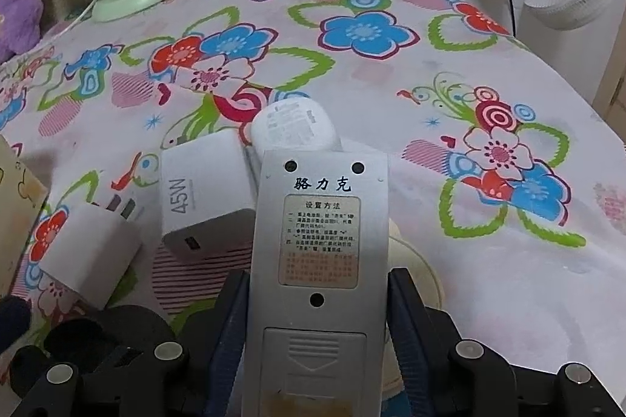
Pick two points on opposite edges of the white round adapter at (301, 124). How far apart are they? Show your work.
Actual size ≈ 4.4 cm
Endpoints: (249, 130), (331, 121)
Size in the image = √((331 − 249)² + (130 − 121)²) = 82 px
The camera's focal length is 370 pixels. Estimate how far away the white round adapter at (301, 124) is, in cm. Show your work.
Distance from the camera = focal length × actual size ÷ size in the image = 370 × 4.4 ÷ 82 = 19.9 cm
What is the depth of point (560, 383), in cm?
6.1
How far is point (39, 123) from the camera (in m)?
0.28
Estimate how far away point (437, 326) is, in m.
0.09
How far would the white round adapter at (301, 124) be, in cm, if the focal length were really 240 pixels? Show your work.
Distance from the camera = focal length × actual size ÷ size in the image = 240 × 4.4 ÷ 82 = 12.9 cm
